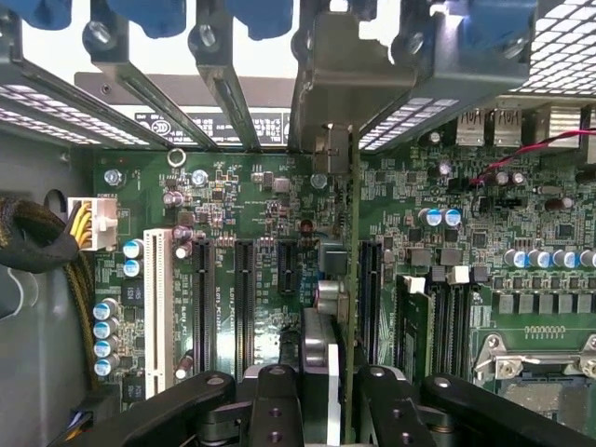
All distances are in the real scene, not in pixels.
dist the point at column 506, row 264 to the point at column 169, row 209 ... 0.173 metres.
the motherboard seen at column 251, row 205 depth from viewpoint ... 0.181 metres.
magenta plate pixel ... Not in view.
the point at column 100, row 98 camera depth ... 0.099 metres.
